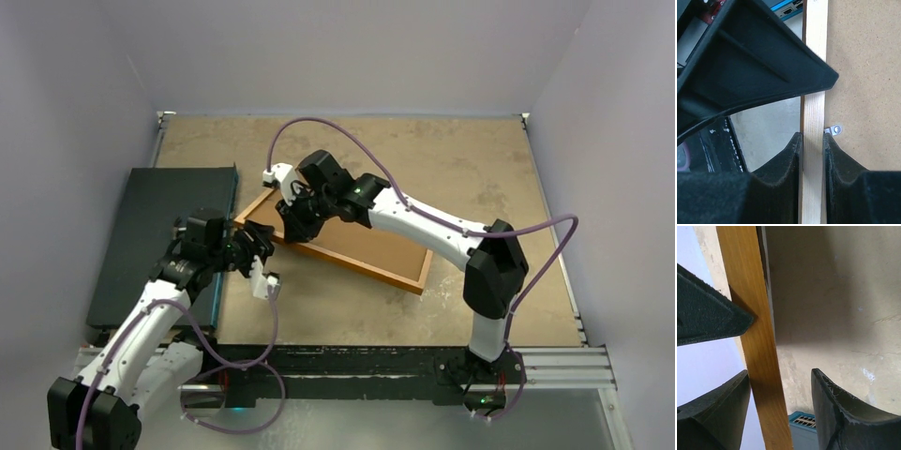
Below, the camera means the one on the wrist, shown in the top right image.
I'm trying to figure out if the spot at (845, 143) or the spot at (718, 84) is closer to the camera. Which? The spot at (718, 84) is in front.
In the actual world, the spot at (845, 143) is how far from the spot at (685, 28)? roughly 12.9 centimeters
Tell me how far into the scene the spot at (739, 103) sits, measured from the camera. That's 12.1 centimeters.
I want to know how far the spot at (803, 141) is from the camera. 15.1 centimeters.
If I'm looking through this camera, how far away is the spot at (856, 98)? Maybe 14.9 centimeters.
